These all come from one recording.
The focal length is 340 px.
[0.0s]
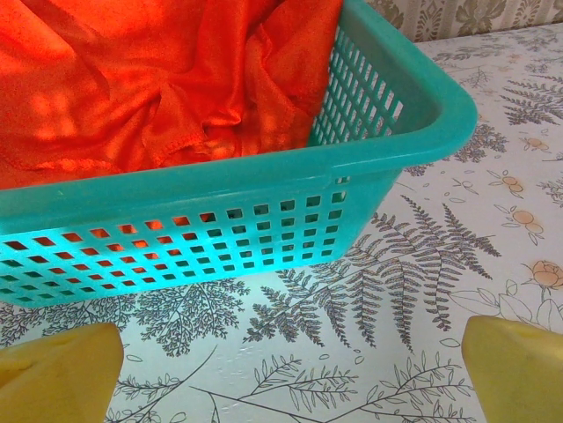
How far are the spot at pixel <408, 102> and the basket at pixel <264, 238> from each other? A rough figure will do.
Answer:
About 88 millimeters.
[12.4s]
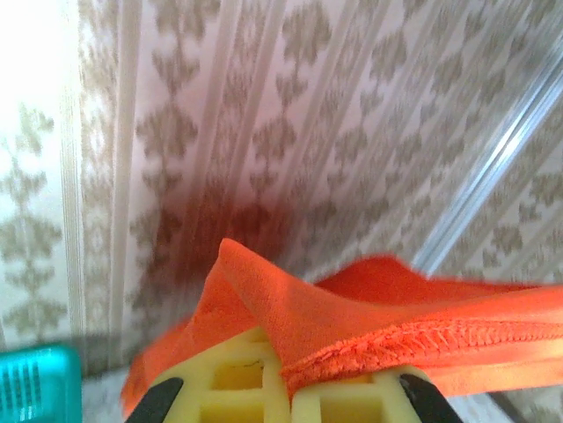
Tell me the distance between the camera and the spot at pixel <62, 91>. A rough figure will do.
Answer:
About 310 millimeters.
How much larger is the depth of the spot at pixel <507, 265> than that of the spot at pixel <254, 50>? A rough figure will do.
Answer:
About 393 millimeters.
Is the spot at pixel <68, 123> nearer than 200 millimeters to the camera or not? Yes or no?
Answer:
No.
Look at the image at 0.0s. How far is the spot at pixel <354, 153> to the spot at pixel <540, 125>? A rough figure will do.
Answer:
About 281 millimeters.
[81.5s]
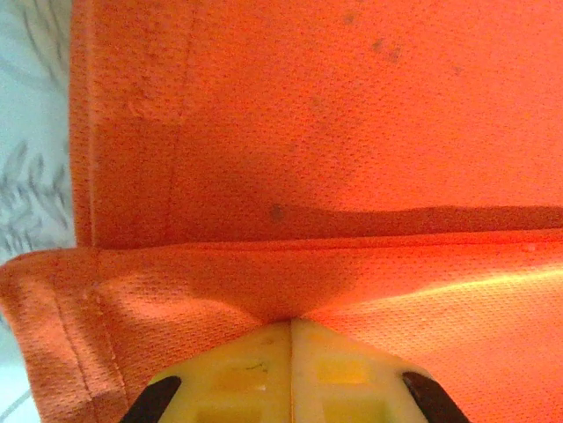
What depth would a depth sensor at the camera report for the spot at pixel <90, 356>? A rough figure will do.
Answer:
About 77 millimeters.
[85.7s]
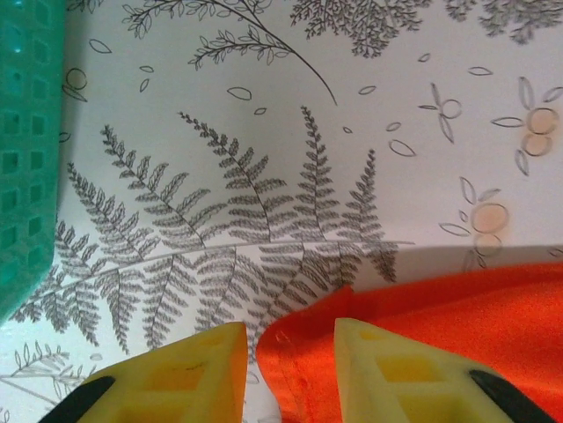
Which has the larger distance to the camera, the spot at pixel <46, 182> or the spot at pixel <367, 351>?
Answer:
The spot at pixel <46, 182>.
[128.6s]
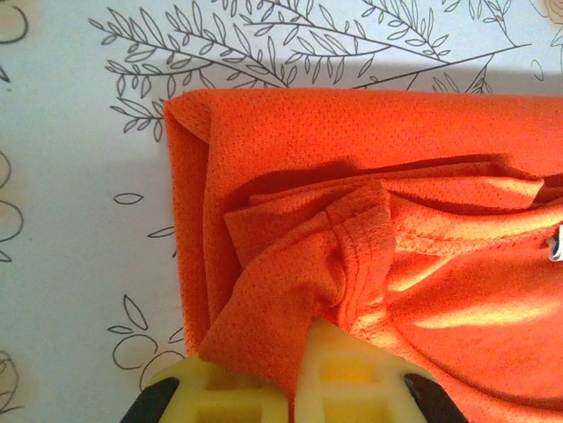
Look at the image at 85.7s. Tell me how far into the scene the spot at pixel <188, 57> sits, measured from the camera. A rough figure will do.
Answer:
About 118 millimeters.
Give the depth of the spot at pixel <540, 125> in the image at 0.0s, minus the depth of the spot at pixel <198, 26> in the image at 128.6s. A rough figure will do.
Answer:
214 millimeters.
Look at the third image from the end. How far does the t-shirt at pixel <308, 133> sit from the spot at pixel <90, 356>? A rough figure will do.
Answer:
About 70 millimeters.
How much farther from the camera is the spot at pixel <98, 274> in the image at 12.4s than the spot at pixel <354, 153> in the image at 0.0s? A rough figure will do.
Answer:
345 millimeters.
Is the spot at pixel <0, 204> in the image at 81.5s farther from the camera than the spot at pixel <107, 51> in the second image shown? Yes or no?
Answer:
No.
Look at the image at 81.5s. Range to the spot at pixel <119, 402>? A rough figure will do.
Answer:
About 84 millimeters.
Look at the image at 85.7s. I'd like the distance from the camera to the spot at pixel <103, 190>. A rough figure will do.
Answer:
About 127 millimeters.
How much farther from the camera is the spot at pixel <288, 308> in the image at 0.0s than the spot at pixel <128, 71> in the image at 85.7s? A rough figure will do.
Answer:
67 millimeters.
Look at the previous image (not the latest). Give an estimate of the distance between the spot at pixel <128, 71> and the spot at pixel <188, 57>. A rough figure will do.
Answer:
About 22 millimeters.
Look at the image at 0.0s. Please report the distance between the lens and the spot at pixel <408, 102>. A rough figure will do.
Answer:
About 147 millimeters.
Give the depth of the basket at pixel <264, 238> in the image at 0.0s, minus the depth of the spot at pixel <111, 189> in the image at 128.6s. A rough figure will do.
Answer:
85 millimeters.
